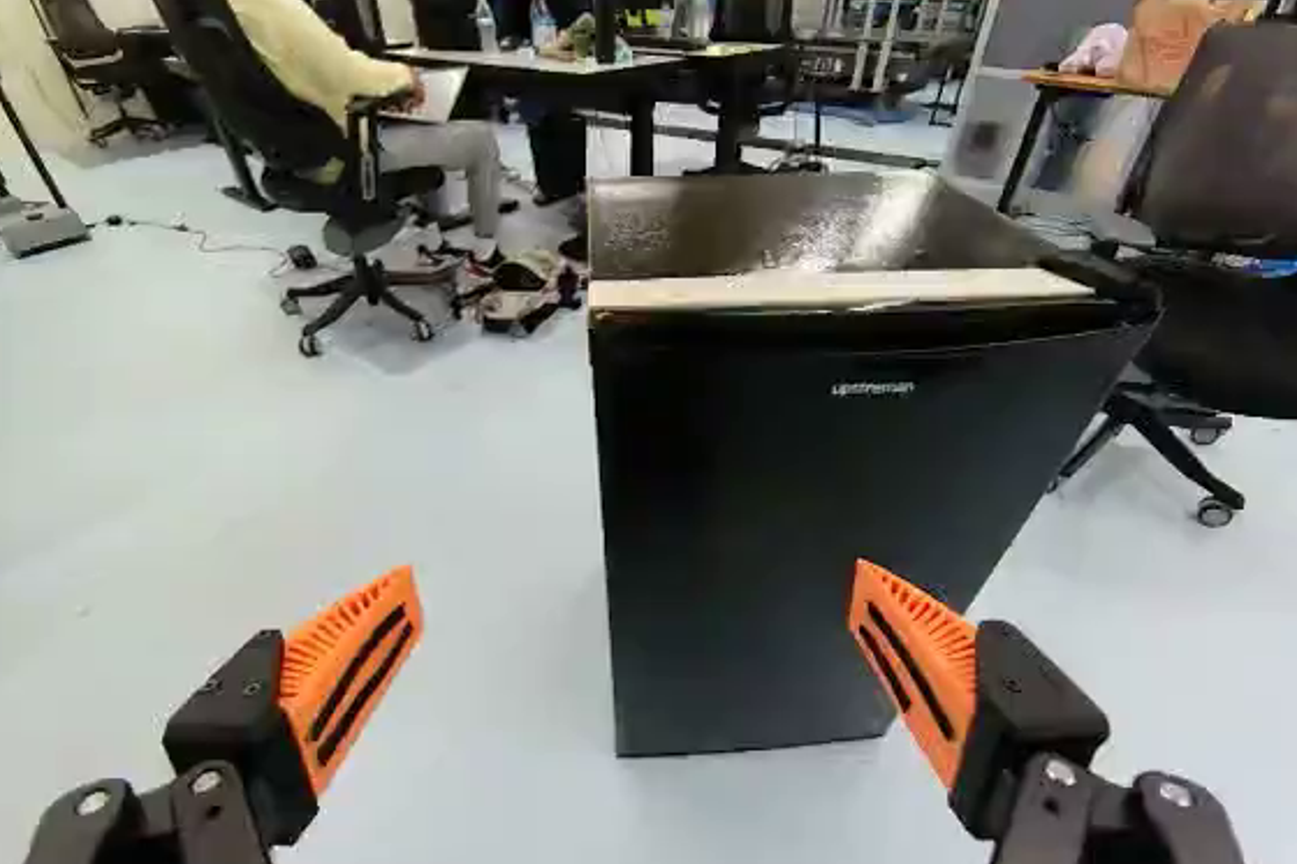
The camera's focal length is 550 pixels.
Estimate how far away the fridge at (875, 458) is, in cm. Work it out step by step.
Real size ≈ 45.1 cm
Endpoints: (598, 469), (1070, 451)
Size in pixels = sqrt((1070 - 598)^2 + (469 - 451)^2) = 472 px
Depth = focal length * real size / size in pixels = 550 * 45.1 / 472 = 52.6 cm
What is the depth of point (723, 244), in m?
0.532
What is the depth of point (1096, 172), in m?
2.779
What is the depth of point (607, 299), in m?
0.445
